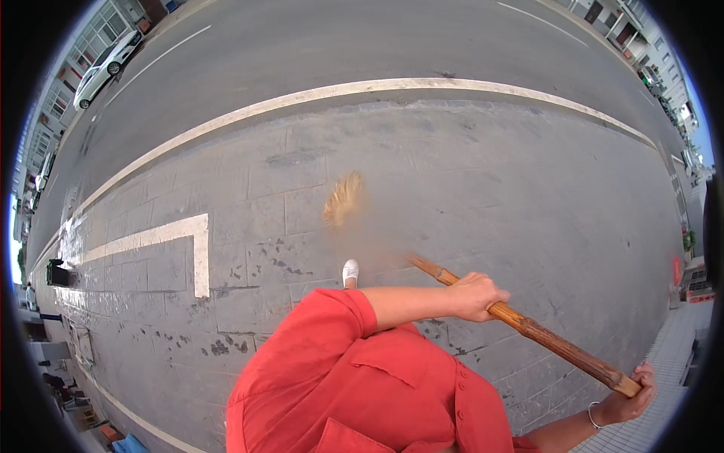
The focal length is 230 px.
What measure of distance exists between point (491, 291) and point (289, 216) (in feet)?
4.449

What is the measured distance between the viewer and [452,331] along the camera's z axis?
1272mm

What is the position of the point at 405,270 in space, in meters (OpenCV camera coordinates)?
(0.230, 0.220, 1.345)

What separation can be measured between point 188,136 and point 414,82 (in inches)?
92.06

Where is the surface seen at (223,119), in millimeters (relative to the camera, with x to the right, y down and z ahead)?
(-1393, -1106, 1761)

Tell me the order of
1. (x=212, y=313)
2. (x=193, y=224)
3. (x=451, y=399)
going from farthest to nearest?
(x=193, y=224) > (x=212, y=313) > (x=451, y=399)

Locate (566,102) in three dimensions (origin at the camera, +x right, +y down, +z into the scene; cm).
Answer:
(261.6, -169.6, 180.3)

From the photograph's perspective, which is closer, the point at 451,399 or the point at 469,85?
the point at 451,399

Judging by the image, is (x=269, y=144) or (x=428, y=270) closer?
(x=428, y=270)

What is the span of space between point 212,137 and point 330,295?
87.67 inches

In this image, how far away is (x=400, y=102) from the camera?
1722 mm

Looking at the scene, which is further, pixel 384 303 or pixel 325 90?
pixel 325 90

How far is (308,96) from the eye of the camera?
1760mm

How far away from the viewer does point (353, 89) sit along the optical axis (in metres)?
1.770

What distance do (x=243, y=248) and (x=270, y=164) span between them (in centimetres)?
64.2

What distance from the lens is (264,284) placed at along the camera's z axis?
1.372 m

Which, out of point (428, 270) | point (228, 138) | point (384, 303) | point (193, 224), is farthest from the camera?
point (228, 138)

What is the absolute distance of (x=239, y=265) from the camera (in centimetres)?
140.3

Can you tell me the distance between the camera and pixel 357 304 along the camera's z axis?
340mm

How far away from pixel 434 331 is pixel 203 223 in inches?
71.88

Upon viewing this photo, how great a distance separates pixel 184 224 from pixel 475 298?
204.7cm

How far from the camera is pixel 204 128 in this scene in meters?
1.744

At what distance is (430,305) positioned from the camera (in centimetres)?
35.9
